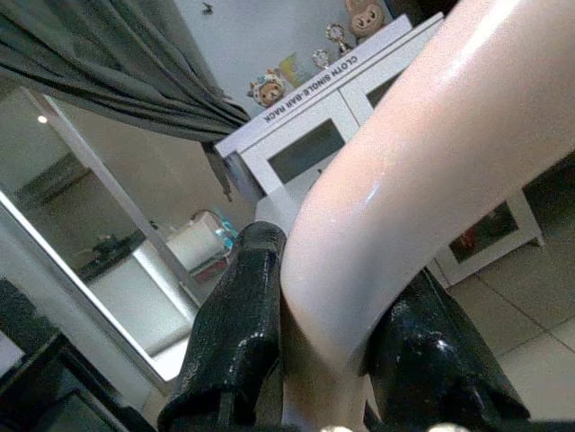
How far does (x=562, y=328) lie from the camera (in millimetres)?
888

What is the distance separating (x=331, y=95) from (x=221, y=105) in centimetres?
37.9

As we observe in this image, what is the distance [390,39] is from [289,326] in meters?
1.19

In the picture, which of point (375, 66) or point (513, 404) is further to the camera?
point (375, 66)

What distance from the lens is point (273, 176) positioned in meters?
1.18

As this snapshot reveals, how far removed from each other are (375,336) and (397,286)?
1.1 cm

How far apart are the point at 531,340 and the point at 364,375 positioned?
1072 mm

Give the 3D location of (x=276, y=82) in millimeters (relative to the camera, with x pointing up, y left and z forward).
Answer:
(421, 33, 1192)

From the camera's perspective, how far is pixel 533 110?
0.06 m

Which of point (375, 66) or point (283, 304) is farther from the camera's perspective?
point (375, 66)

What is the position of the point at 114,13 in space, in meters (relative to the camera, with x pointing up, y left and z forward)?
(0.631, 0.552, 1.160)

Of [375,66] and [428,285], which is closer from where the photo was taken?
[428,285]

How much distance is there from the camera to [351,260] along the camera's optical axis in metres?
0.06

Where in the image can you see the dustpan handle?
(404, 207)

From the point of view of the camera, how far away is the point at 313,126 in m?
1.14

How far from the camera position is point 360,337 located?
6.3 cm

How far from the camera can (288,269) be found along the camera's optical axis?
64 millimetres

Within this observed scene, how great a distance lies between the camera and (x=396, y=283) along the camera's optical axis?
0.06m
